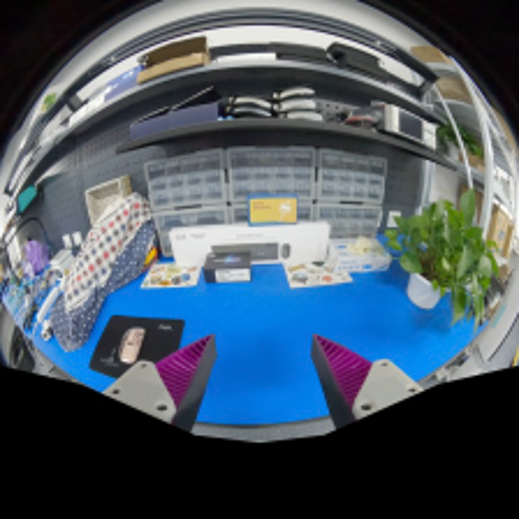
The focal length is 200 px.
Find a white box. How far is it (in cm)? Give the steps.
Position in the image: (300, 242)
Edges: (172, 246), (327, 241)
Size in pixels = sqrt((327 - 172)^2 + (246 - 241)^2) = 155 px
Real size ≈ 53.5 cm
Depth = focal length * real size / size in pixels = 200 * 53.5 / 155 = 69.0 cm
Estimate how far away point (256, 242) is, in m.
0.660
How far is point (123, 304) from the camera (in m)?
0.529
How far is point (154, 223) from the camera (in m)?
0.693
